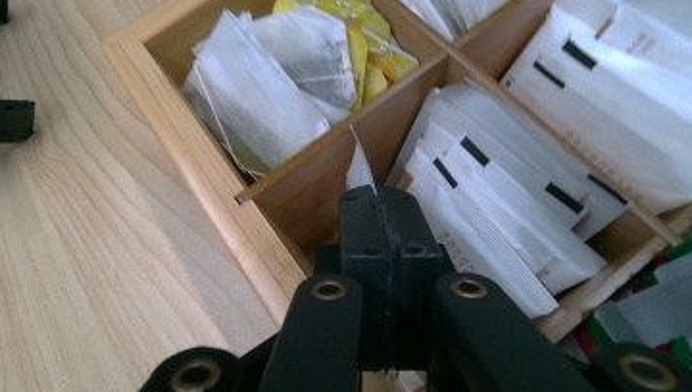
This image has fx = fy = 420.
Query: depth from camera for pixel (233, 98)
Reply in plain English.
Result: It's 5.1 in away.
Query: depth from camera for pixel (227, 125)
Reply in plain English.
Result: It's 5.4 in away.
Query: depth from camera for pixel (235, 291)
Reply in plain English.
Result: It's 6.9 in away.
Query: depth from camera for pixel (566, 14)
Reply in plain English.
Result: It's 5.0 in away.
